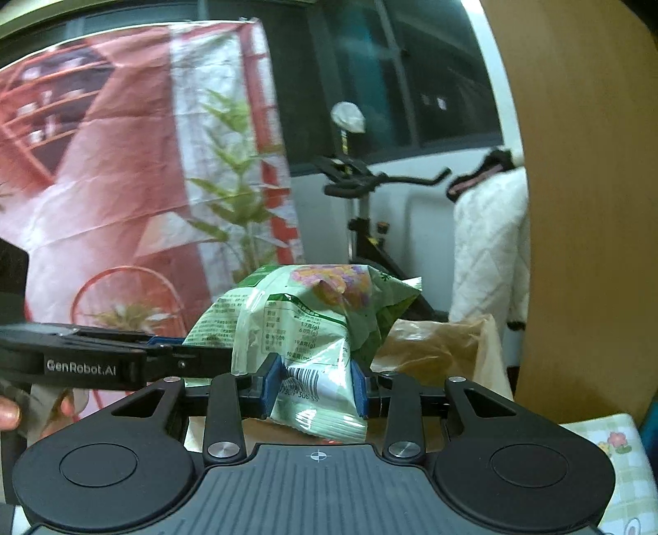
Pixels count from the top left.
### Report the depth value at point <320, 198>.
Looking through the camera, point <320, 198> is about 1607 mm away.

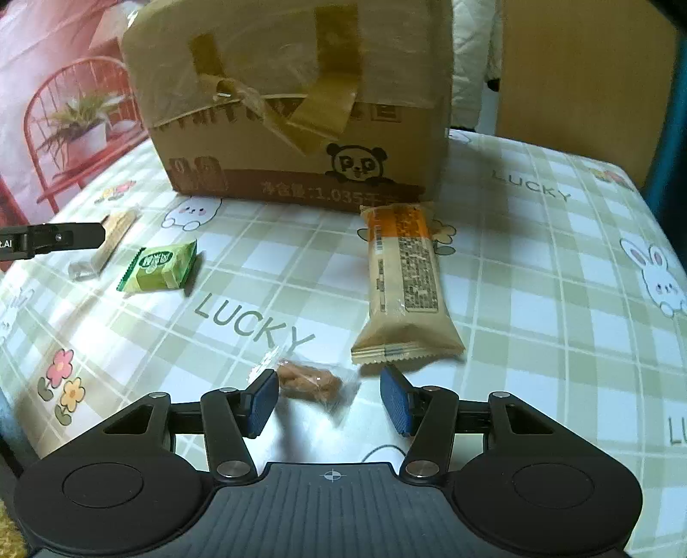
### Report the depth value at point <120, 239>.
Looking through the camera, point <120, 239> is about 305 mm away.

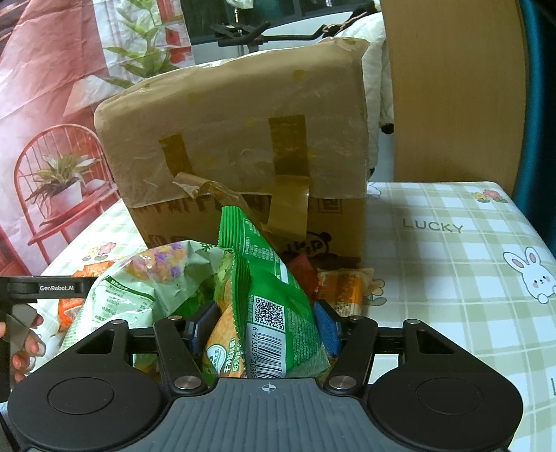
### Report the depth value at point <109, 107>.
Looking through the camera, point <109, 107> is about 221 mm away.

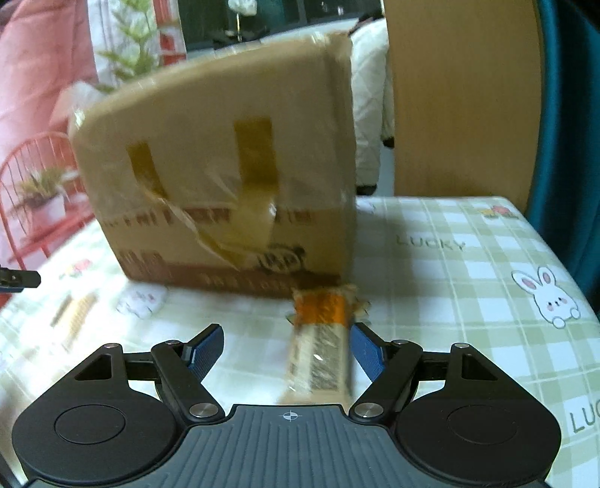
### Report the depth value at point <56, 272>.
Looking through the camera, point <56, 272> is about 396 mm away.

